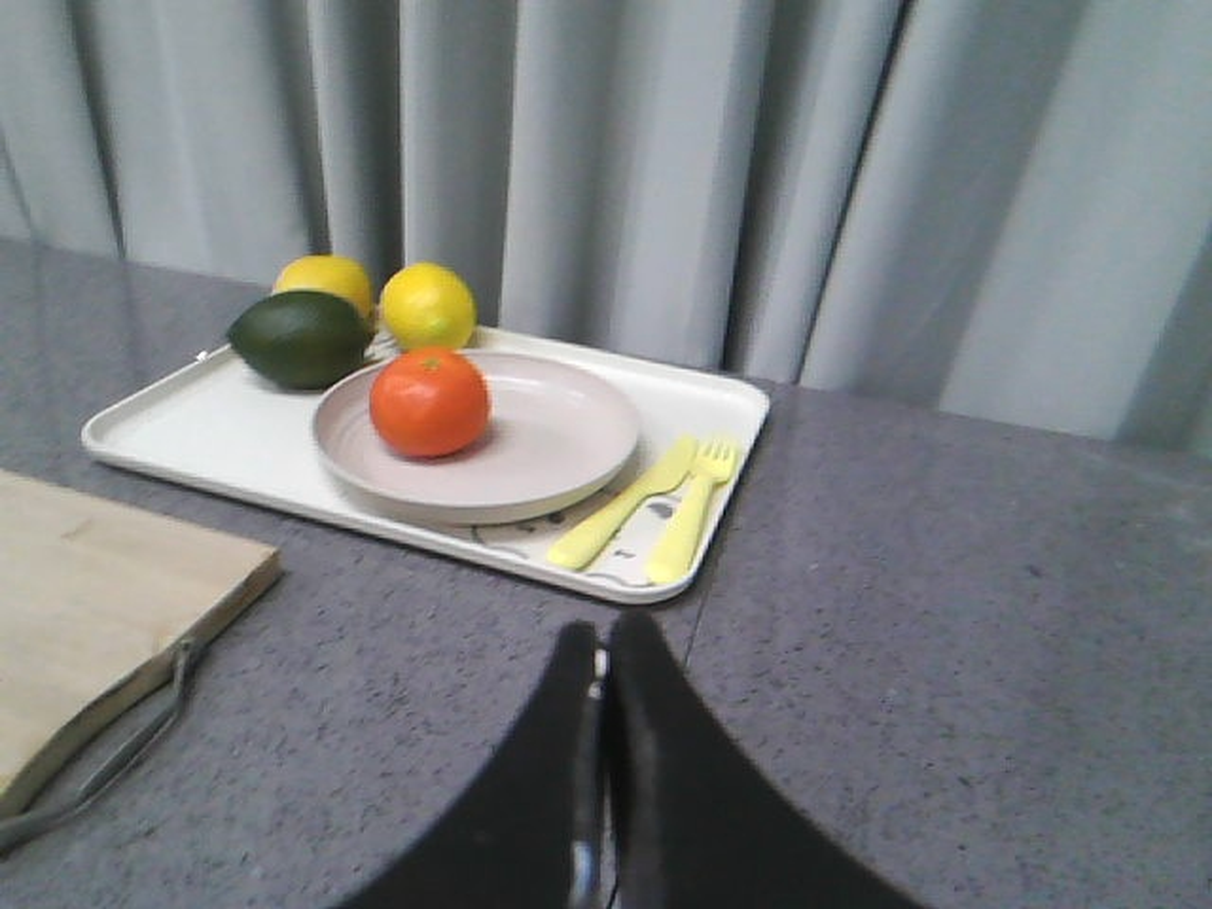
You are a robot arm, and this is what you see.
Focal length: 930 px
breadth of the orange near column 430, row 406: 0.07 meters
